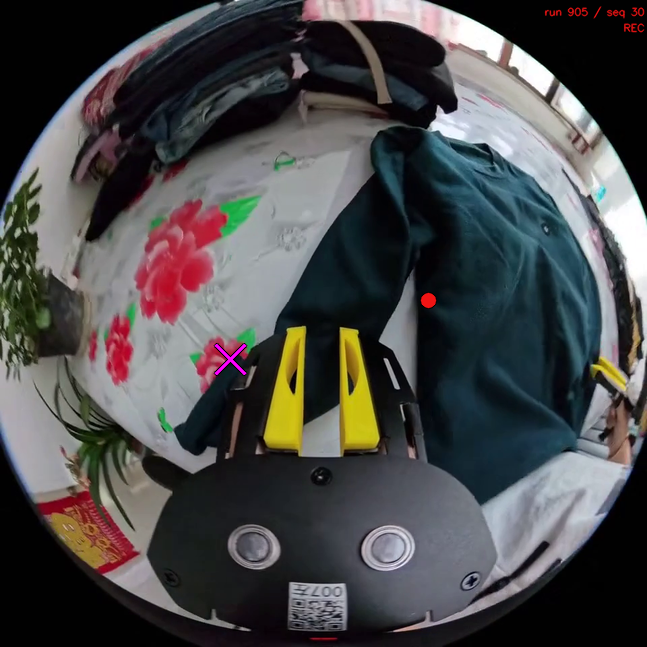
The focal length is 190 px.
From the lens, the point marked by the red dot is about 22.1 centimeters away.
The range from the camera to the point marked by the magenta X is 24.5 centimeters.
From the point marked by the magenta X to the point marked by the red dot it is 28.0 centimeters.
